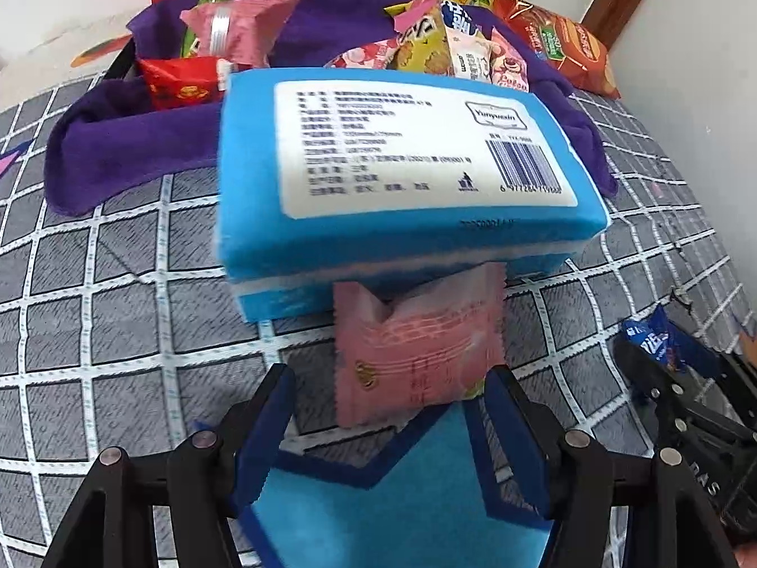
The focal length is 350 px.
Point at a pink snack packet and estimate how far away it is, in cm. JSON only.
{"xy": [419, 346], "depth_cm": 11.6}
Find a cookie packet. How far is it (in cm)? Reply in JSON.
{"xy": [650, 338], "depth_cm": 16.1}
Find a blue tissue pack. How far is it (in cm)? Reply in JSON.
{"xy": [397, 171], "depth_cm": 10.5}
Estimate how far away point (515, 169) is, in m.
0.121
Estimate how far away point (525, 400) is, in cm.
9.0
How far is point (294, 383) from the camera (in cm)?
11.2
